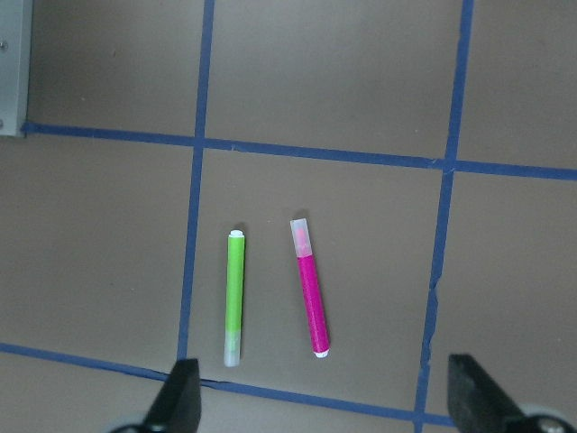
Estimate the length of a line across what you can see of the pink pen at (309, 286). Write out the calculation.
Real size ≈ 13.3 cm
Opposite edges: (298, 219), (322, 357)
Apparent size = √((322 - 298)² + (357 - 219)²) = 140 px
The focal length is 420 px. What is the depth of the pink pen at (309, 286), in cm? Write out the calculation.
Depth = focal length × real size / apparent size = 420 × 13.3 / 140 = 39.9 cm
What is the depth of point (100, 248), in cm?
43.6
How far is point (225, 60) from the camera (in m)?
0.409
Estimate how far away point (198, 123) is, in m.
0.415
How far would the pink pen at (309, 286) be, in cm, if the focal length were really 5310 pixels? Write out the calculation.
Depth = focal length × real size / apparent size = 5310 × 13.3 / 140 = 504.4 cm
